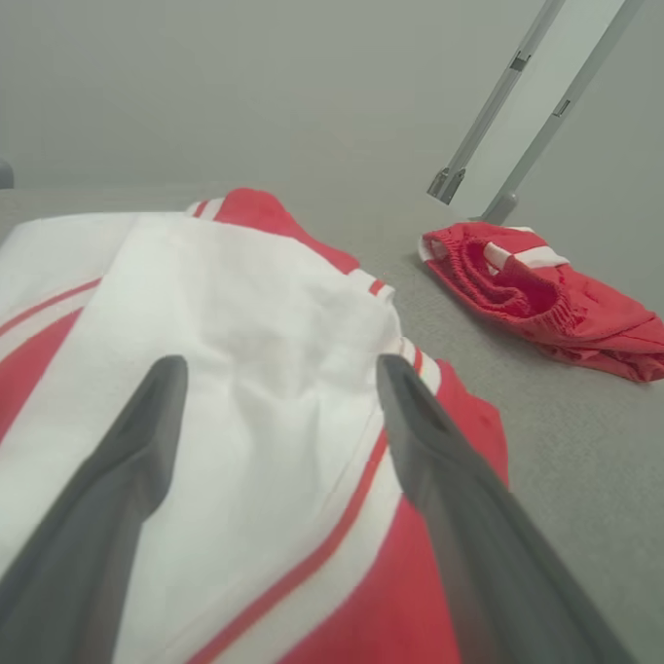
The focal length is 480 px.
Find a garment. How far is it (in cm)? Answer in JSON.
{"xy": [590, 326], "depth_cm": 31.1}
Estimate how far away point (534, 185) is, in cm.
95.9
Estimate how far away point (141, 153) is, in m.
0.615
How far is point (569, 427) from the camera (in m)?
0.282
